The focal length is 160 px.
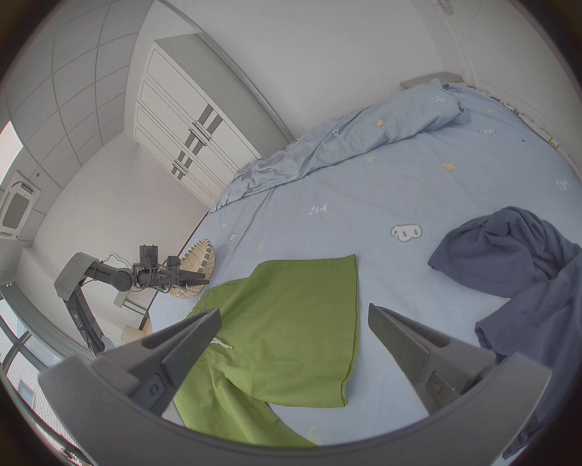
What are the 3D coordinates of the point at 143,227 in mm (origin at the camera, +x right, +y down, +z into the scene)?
(-2623, -96, 2199)

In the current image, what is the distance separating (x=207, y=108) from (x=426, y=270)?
160.0 centimetres

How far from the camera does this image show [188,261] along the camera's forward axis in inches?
25.52

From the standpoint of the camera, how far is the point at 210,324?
75mm

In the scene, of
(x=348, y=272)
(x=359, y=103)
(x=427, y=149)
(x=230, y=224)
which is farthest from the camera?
(x=359, y=103)

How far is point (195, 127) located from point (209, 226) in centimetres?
100.6

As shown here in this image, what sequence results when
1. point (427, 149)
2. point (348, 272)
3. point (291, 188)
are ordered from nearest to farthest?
1. point (348, 272)
2. point (427, 149)
3. point (291, 188)

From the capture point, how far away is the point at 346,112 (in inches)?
45.50

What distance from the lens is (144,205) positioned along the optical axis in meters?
2.140

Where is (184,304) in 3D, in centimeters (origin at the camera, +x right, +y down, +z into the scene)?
(-44.0, 29.6, 55.1)

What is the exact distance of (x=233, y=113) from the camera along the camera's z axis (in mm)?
1080

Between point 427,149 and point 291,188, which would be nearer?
point 427,149

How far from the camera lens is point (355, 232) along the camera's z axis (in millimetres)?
305

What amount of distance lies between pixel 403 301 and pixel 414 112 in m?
0.534

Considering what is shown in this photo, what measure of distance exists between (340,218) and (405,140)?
342mm

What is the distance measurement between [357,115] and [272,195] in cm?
49.6

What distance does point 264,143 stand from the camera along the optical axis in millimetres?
1319

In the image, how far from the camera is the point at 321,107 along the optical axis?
1198 mm

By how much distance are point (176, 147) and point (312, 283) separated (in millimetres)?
2091

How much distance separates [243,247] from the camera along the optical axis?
1.764 ft

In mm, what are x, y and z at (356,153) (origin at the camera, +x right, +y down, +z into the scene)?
(219, -263, 474)

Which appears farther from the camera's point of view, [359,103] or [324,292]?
[359,103]

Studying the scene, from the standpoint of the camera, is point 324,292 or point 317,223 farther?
point 317,223
